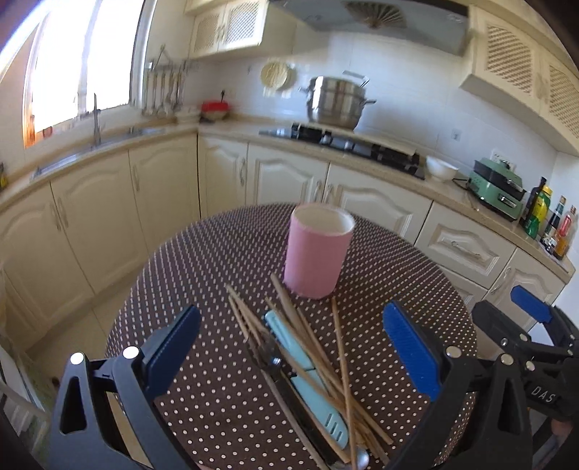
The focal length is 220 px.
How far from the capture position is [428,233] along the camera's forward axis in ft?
2.385

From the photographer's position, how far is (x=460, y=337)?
10.38 inches

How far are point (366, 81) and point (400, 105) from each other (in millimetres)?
267

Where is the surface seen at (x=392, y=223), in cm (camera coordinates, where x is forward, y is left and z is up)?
(79.4, -38.8, 7.2)

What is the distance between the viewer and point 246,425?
0.530 ft

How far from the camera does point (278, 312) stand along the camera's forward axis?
0.282 m

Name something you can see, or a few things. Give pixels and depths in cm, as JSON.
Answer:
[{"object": "chopsticks", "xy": [307, 336], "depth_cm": 25.7}]

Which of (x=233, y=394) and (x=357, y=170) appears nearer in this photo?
(x=233, y=394)

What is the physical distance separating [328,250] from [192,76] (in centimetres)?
191.6

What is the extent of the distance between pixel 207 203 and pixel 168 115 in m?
0.842

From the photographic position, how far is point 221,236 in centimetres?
40.9

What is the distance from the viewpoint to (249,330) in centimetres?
26.1

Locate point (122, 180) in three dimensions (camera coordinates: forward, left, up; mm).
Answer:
(825, 825, 303)

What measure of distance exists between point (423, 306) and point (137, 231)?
130.1 centimetres

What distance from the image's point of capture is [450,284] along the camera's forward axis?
0.371 metres

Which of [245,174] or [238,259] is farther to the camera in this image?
[245,174]

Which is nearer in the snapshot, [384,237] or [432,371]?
[432,371]

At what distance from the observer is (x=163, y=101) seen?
1.248 meters
